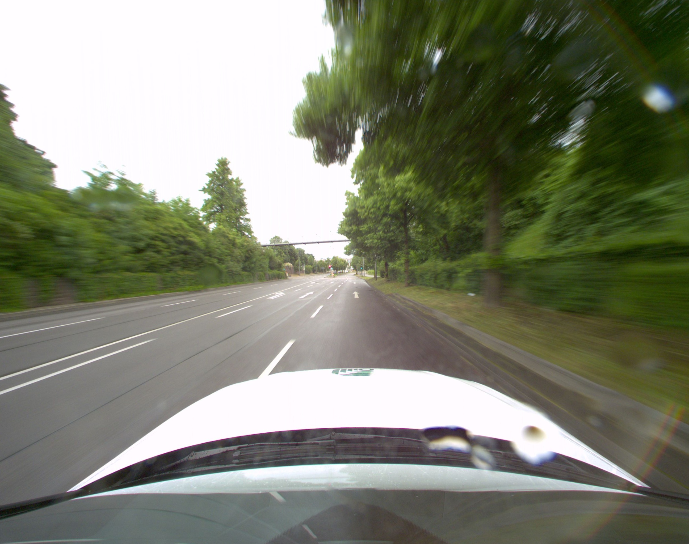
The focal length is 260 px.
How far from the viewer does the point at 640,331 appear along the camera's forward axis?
3.74 metres

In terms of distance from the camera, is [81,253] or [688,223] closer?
[688,223]

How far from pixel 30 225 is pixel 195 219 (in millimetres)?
13592

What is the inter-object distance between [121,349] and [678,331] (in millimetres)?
9323

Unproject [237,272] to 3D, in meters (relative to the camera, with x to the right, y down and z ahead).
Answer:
(-13.10, 0.26, 30.20)

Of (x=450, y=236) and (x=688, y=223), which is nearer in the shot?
(x=688, y=223)

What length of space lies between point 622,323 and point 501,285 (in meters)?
2.53

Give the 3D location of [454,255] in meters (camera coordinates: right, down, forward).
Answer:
(9.94, -1.43, 24.43)

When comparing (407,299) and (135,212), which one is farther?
(135,212)

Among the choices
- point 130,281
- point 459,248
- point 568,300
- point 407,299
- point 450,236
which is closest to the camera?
point 568,300

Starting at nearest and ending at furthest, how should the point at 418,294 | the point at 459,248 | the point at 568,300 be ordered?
the point at 568,300, the point at 418,294, the point at 459,248

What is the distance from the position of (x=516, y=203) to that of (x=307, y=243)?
33.0 m

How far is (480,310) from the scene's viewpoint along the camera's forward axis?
259 inches

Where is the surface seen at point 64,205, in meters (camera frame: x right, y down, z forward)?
(-15.23, -3.45, 13.78)

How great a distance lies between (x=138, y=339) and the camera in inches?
243

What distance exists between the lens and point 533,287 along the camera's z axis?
6.05m

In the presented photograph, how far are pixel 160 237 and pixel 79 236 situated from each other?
19.9 feet

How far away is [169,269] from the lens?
19211mm

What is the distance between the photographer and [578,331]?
13.8 feet

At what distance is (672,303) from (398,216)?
14.1m

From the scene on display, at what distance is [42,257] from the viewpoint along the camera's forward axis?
10.6 metres

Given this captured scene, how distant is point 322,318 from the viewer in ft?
28.6

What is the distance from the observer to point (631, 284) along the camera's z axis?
13.2ft
